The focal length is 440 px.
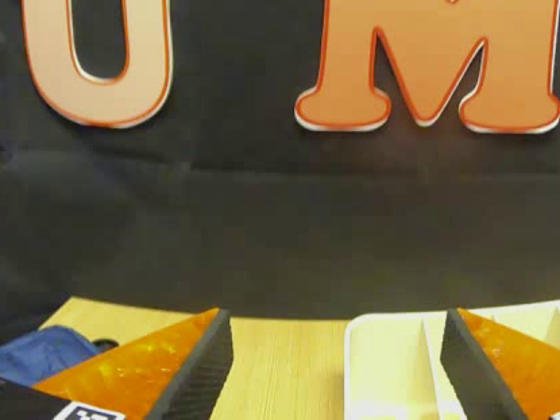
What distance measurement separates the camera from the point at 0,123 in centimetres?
62.4

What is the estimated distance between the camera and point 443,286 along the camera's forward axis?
671 millimetres

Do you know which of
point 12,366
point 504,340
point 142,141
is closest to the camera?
point 504,340

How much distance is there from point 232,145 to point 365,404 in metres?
0.436

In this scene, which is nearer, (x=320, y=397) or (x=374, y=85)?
(x=374, y=85)

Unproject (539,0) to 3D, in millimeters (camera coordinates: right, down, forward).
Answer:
(333, -295, 419)

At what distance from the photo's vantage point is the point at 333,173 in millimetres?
582

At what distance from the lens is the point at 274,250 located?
2.192ft

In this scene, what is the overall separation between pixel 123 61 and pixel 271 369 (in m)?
0.566

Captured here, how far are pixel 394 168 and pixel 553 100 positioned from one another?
0.253m

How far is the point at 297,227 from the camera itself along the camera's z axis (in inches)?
25.13

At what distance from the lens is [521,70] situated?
47.2 centimetres

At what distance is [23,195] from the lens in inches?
26.79

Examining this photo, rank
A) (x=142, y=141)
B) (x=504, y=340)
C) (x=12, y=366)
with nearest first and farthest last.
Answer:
(x=504, y=340)
(x=12, y=366)
(x=142, y=141)

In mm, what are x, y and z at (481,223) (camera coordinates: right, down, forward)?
(300, 32, 602)

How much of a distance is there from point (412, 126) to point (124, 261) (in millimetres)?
541

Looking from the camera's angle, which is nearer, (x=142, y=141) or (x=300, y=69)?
(x=300, y=69)

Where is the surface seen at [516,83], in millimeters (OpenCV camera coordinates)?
(309, -180, 481)

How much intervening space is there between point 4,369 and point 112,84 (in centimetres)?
47.8

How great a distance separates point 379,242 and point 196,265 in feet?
0.986

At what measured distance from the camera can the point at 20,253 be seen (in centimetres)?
73.4

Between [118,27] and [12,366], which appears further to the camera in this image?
[118,27]

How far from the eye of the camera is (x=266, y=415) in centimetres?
55.5
